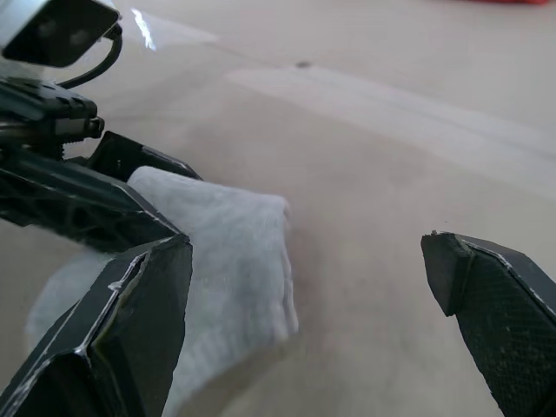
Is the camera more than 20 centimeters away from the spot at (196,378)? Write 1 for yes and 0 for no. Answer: 0
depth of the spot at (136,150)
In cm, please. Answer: Close to 18.3 centimeters.
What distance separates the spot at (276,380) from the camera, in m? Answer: 0.117 meters.
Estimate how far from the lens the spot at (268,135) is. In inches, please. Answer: Its depth is about 8.4 inches.
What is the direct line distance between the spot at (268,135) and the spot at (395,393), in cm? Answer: Around 15.6 centimeters.
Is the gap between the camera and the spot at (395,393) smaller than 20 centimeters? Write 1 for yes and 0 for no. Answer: 1
